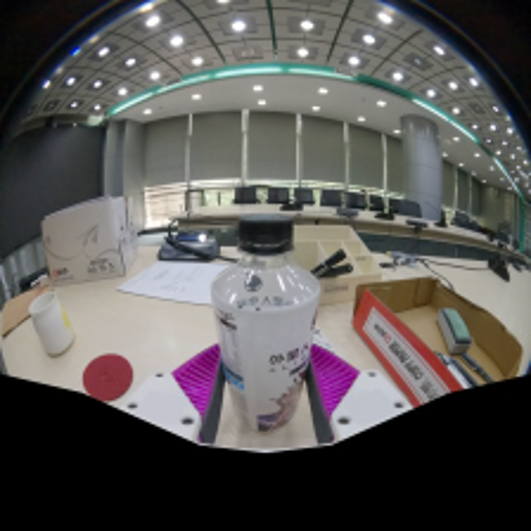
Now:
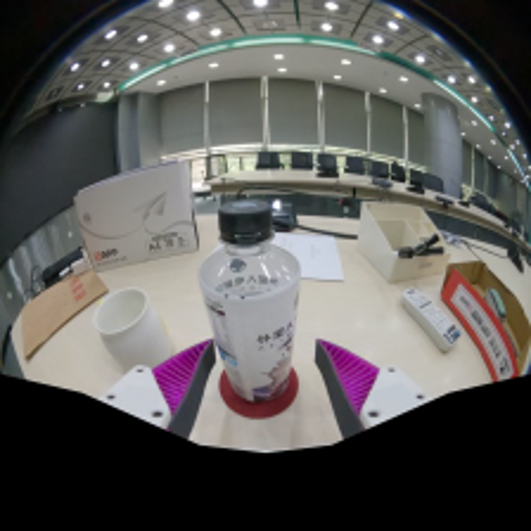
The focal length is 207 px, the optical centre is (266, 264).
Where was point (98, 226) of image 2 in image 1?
[55, 248]
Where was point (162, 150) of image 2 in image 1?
[144, 181]
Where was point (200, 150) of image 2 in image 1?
[182, 183]
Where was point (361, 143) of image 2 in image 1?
[339, 176]
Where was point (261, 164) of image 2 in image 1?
[238, 200]
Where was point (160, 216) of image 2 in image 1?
[94, 244]
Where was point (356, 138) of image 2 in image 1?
[334, 171]
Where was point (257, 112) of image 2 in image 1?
[236, 147]
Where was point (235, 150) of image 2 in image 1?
[214, 185]
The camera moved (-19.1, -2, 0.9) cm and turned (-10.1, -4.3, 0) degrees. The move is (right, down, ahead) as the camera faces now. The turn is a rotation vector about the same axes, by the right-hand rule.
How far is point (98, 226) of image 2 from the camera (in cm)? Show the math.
In image 1: (55, 248)
Lens distortion: too large to triangulate
Estimated depth ≈ 36.7 cm
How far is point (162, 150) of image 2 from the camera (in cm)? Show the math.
In image 1: (144, 181)
Lens distortion: too large to triangulate
Estimated depth ≈ 413.2 cm
